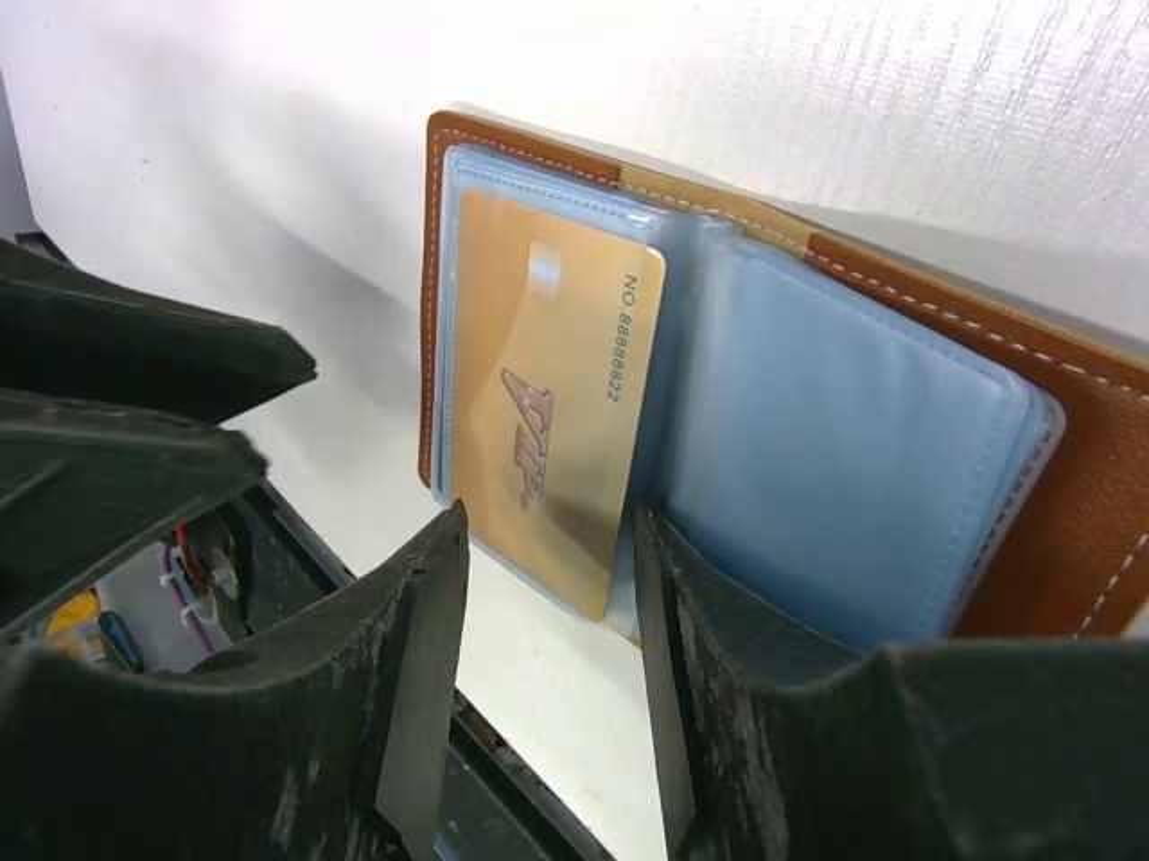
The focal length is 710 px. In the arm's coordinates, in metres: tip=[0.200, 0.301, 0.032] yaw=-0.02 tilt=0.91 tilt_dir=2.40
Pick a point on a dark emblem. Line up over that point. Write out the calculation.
Dark emblem: pixel (541, 422)
Spot straight below the gripper: (564, 521)
Offset right in the picture ≈ -0.005 m
Offset up in the picture ≈ 0.022 m
Picture right, in the arm's axes = (cos(yaw), sin(yaw)) = (cos(-0.02), sin(-0.02)) = (1.000, -0.020)
Picture up, in the arm's axes = (-sin(yaw), cos(yaw)) = (0.020, 1.000)
Move = offset right × picture right + offset up × picture up = -0.005 × (1.000, -0.020) + 0.022 × (0.020, 1.000) = (-0.005, 0.022) m
New position = tip + move = (0.200, 0.301) + (-0.005, 0.022) = (0.195, 0.323) m
Distance to move = √((-0.005)² + 0.022²) = 0.023 m
Already lined up (within 0.02 m)? 0.023 ≥ 0.02, so no
